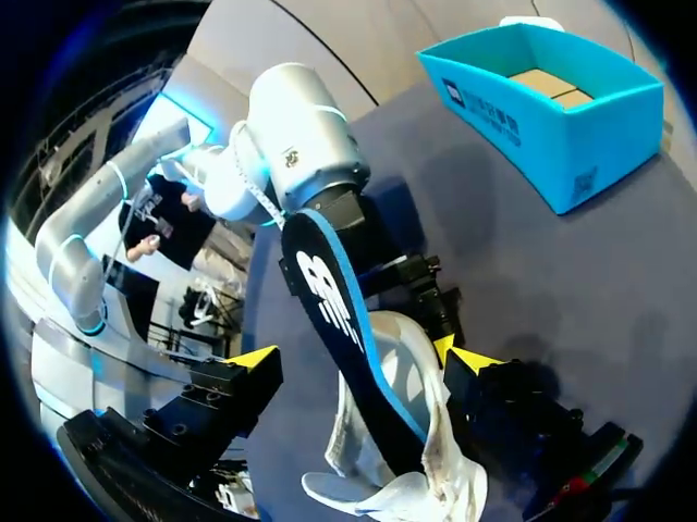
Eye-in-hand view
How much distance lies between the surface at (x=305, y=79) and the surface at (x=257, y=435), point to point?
~578 millimetres
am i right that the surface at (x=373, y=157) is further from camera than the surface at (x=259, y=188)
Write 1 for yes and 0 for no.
1
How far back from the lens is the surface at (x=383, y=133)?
~480 millimetres
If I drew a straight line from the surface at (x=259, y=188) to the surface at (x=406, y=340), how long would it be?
~221 millimetres
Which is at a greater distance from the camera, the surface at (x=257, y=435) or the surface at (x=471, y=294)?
the surface at (x=257, y=435)
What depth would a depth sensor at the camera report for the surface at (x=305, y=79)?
~184 millimetres
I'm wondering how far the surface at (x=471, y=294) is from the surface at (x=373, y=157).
~365 millimetres
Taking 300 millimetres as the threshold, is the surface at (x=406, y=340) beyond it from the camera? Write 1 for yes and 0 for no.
0
